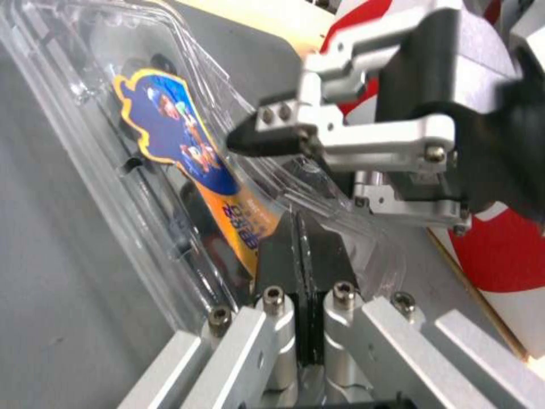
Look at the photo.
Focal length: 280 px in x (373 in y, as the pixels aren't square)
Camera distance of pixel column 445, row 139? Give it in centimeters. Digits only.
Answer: 10.3
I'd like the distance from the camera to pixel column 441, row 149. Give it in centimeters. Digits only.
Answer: 10.6
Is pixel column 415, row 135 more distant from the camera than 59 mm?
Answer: yes
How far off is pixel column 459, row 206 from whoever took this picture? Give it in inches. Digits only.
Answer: 5.8
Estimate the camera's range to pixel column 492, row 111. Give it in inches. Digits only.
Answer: 4.2
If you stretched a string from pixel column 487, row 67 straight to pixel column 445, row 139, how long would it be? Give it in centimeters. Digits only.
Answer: 3.0
